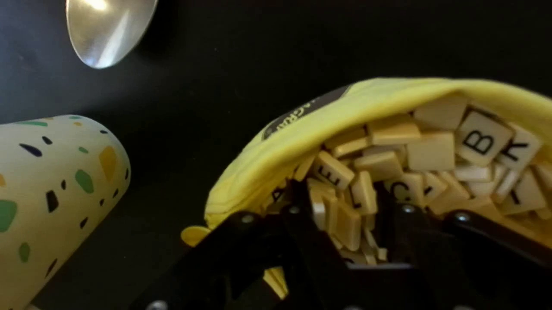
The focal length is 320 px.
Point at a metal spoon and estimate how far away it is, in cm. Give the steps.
Pixel: (108, 23)
Opposite edges: (69, 34), (142, 34)
Size in pixels = 142 - 69 = 73 px
Actual size ~ 3.3 cm
Depth = focal length * actual size / size in pixels = 320 * 3.3 / 73 = 14.5 cm
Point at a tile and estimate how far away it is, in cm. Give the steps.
Pixel: (484, 136)
Opposite edges: (467, 160), (492, 119)
Size in pixels = sqrt((492 - 467)**2 + (160 - 119)**2) = 48 px
Actual size ~ 1.9 cm
Depth = focal length * actual size / size in pixels = 320 * 1.9 / 48 = 12.7 cm
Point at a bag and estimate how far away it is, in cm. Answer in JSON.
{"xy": [376, 98], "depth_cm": 12.0}
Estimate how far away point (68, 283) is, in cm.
22.9
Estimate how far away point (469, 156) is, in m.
0.13
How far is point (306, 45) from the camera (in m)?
0.16
